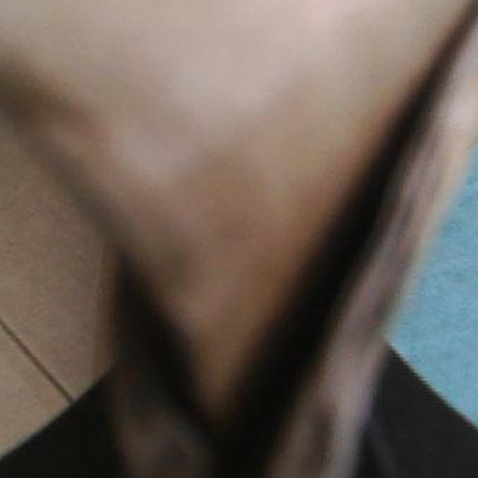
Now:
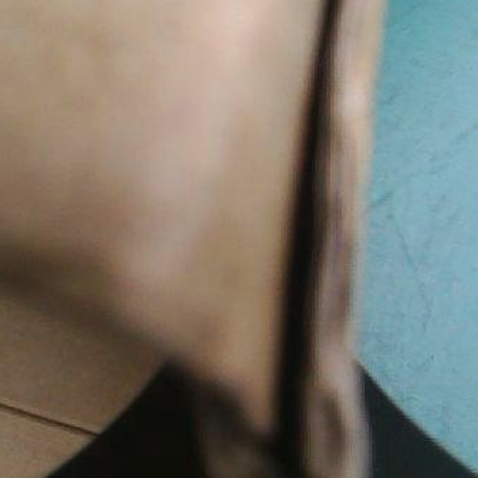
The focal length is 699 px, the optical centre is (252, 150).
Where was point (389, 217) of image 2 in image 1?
out of view
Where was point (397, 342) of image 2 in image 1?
out of view
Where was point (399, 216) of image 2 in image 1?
out of view
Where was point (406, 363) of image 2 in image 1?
out of view
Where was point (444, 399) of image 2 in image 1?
out of view
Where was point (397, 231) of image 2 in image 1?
out of view
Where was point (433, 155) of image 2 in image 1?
out of view
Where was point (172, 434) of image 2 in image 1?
on the gripper
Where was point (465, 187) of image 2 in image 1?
out of view
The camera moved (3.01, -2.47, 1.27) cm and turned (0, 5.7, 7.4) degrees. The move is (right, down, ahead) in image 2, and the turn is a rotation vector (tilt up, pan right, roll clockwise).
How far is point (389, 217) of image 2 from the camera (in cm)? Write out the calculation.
In image 1: out of view, so can't triangulate
Depth ~ 22.4 cm
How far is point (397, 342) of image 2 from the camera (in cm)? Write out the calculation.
In image 1: out of view, so can't triangulate
Depth ~ 21.2 cm
